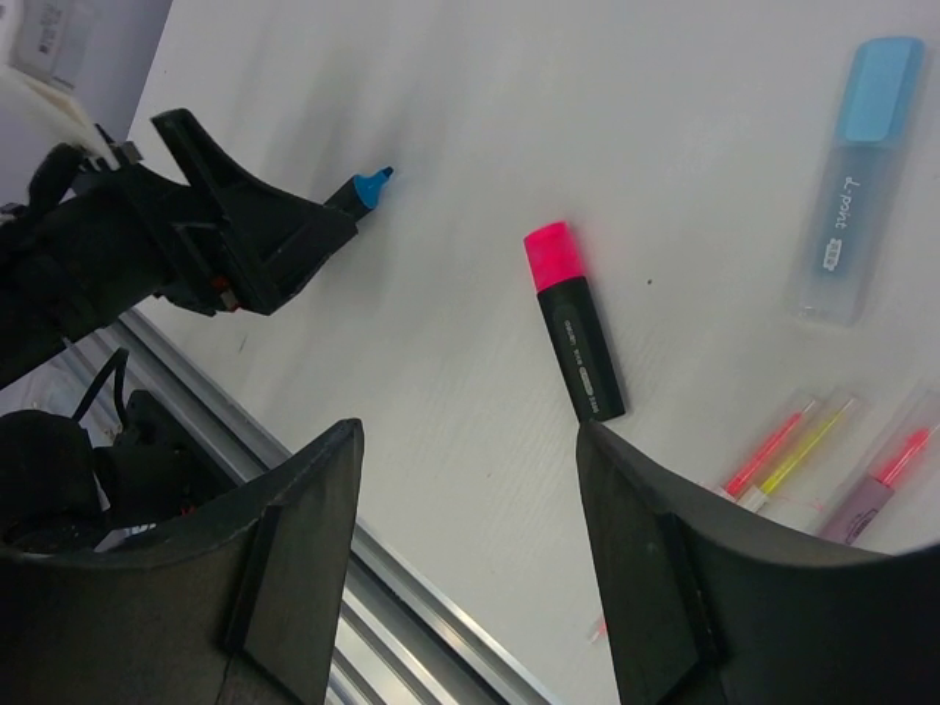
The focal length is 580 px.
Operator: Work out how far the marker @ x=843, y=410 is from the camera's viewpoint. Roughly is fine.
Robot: about 0.24 meters
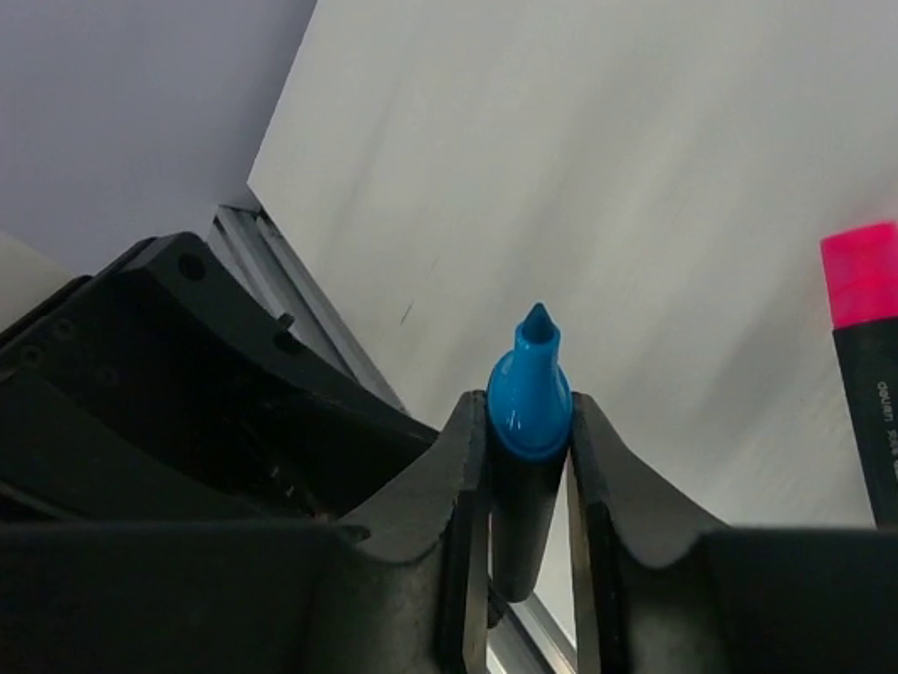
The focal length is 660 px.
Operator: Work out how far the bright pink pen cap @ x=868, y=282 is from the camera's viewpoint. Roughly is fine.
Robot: about 0.22 meters
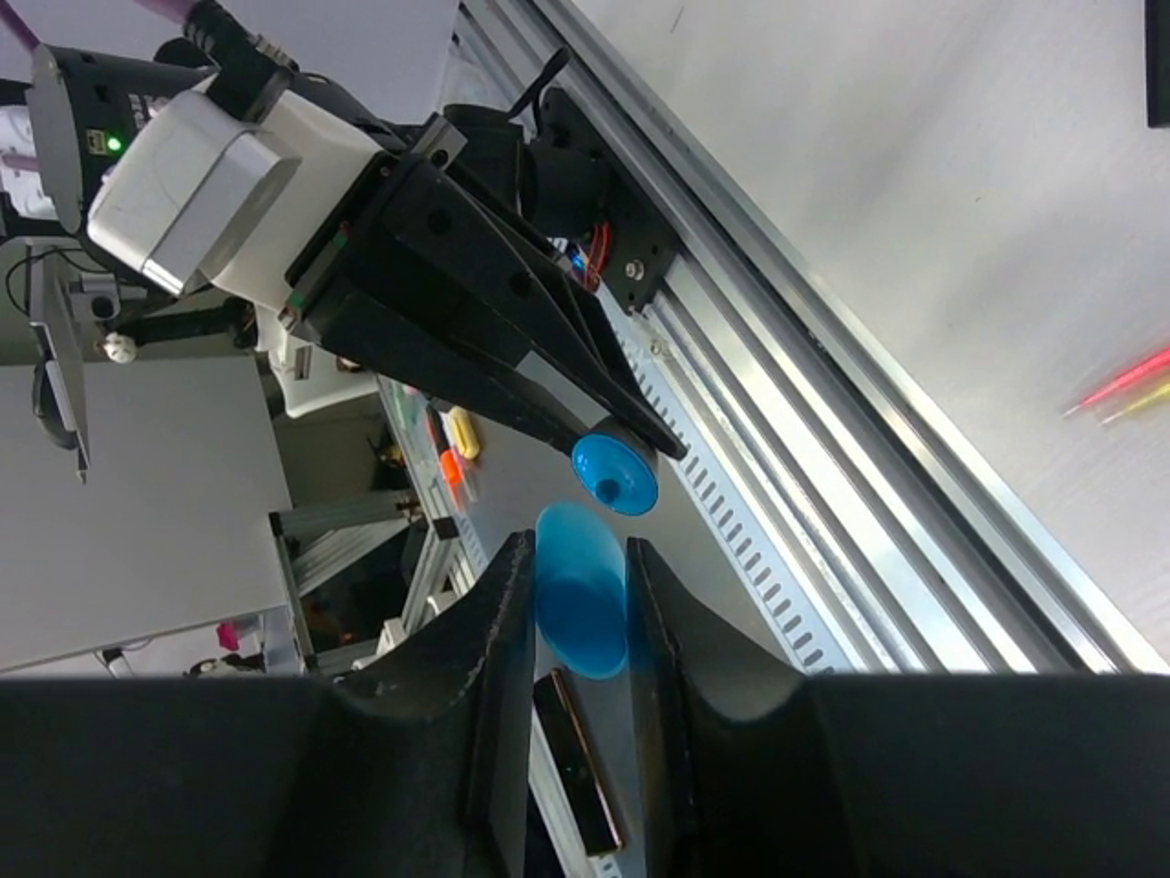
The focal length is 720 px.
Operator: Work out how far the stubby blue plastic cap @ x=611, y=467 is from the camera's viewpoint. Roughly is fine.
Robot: about 0.20 meters
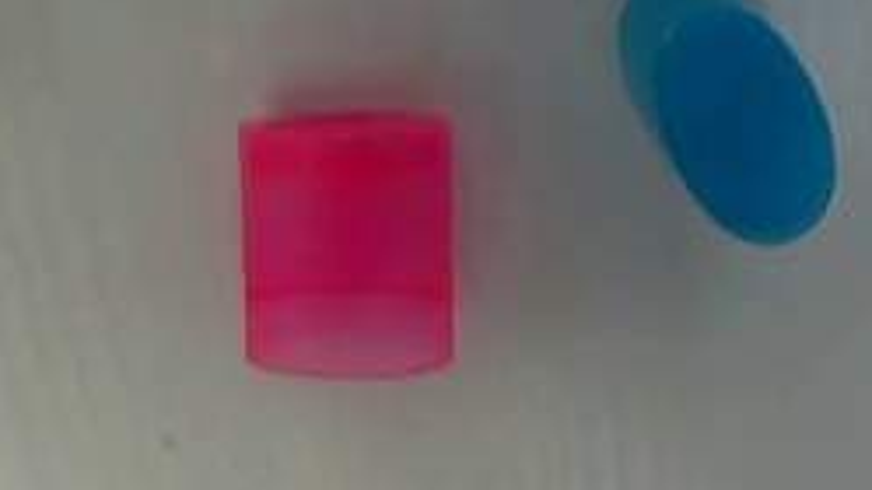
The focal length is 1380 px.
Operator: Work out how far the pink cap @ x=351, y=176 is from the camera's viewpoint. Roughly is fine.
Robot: about 0.16 meters
